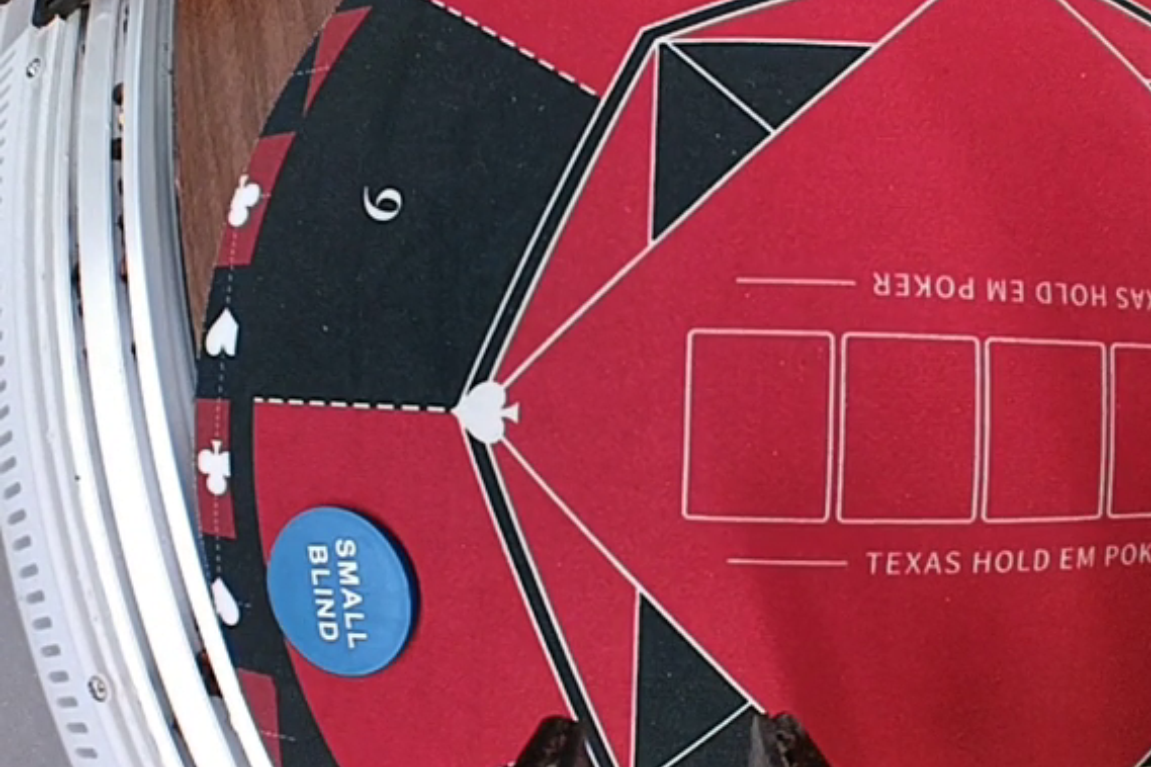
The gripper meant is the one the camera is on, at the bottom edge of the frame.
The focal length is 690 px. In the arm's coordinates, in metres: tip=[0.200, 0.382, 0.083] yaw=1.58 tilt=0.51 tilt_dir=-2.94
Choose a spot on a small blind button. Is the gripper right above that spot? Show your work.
Small blind button: at (340, 591)
Where the gripper would land: (696, 626)
Error right in the picture ≈ -0.096 m
Error up in the picture ≈ 0.005 m
Picture right, in the arm's axes = (cos(yaw), sin(yaw)) = (cos(1.58), sin(1.58)) = (-0.009, 1.000)
Picture up, in the arm's axes = (-sin(yaw), cos(yaw)) = (-1.000, -0.009)
Move = error right · picture right + error up · picture up = -0.096 · (-0.009, 1.000) + 0.005 · (-1.000, -0.009) = (-0.004, -0.096) m
Goal = tip + move = (0.200, 0.382) + (-0.004, -0.096) = (0.196, 0.286) m
Distance to move = √((-0.004)² + (-0.096)²) = 0.096 m
Lined up (within 0.02 m)? 0.096 ≥ 0.02, so no
